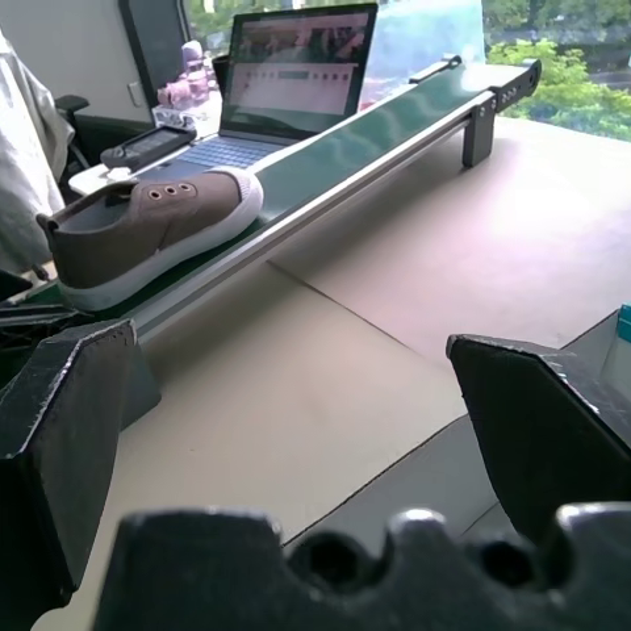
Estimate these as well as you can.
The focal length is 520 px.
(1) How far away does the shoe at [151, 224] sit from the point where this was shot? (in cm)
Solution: approximately 33.4 centimeters
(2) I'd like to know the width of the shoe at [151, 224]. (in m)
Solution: approximately 0.063 meters
